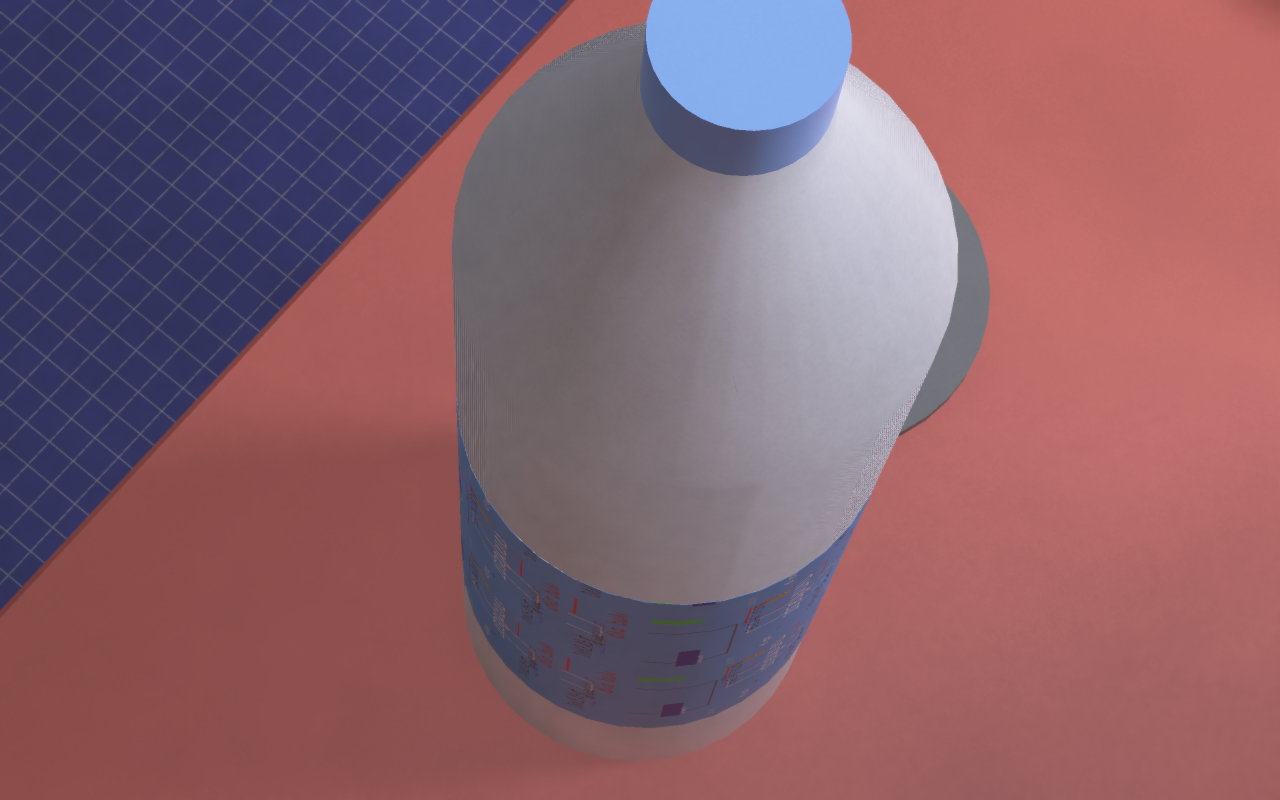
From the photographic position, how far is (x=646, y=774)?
65.8 cm

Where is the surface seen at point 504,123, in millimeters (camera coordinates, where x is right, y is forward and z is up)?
(-23, 451, 48)

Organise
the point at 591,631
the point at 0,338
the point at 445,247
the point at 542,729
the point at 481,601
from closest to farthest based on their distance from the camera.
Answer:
the point at 591,631, the point at 481,601, the point at 542,729, the point at 445,247, the point at 0,338

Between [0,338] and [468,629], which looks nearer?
[468,629]

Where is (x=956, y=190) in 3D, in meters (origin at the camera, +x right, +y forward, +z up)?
(0.086, 0.715, 0.057)

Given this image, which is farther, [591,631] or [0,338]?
[0,338]

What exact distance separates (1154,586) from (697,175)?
0.325m

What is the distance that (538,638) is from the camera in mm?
573

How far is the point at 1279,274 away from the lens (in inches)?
28.04

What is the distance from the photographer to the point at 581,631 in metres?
0.548

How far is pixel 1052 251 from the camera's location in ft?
2.332

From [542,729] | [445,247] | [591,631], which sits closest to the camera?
[591,631]

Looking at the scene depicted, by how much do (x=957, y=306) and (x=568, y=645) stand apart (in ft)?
0.611

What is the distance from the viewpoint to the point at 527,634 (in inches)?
22.75

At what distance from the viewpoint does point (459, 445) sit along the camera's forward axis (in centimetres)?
53.9

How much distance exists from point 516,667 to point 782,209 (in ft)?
0.784

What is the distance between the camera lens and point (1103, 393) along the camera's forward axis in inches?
27.49

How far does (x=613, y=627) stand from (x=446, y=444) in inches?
6.23

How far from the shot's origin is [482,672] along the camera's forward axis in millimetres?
664

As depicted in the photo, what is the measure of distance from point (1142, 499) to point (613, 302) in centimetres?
30.6

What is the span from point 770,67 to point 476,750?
1.037 ft

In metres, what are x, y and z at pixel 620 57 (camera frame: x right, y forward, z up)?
(-0.003, 0.421, 0.055)
